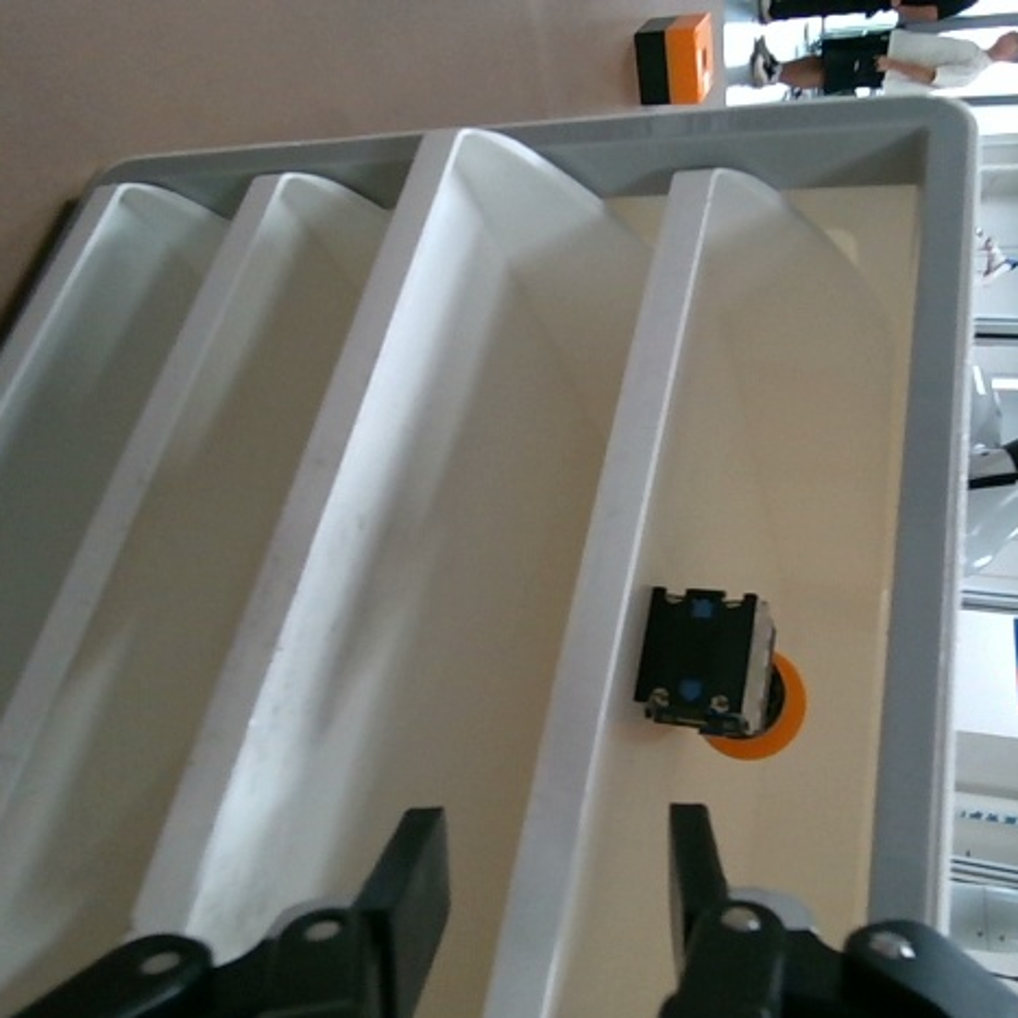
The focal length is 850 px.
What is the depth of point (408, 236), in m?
0.214
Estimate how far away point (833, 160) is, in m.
0.221
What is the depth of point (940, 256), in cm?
19.1
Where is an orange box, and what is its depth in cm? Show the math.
Location: (672, 44)
Edges: (638, 62), (714, 57)
Apparent size = √((714 − 638)² + (62 − 57)²) = 76 px
Real size ≈ 8.0 cm
Depth = focal length × real size / apparent size = 850 × 8.0 / 76 = 89.5 cm
